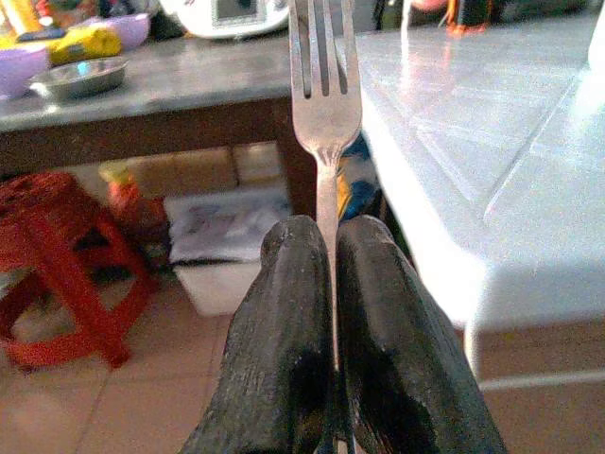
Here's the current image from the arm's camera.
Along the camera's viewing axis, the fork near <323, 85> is 13.2 centimetres out.
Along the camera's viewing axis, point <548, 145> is 28.5 centimetres out.
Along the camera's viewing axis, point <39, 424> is 91.8 centimetres out.
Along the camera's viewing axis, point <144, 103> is 54.2 centimetres out.
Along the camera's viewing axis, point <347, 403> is 7.5 centimetres out.
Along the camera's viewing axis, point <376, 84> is 47.8 centimetres out.
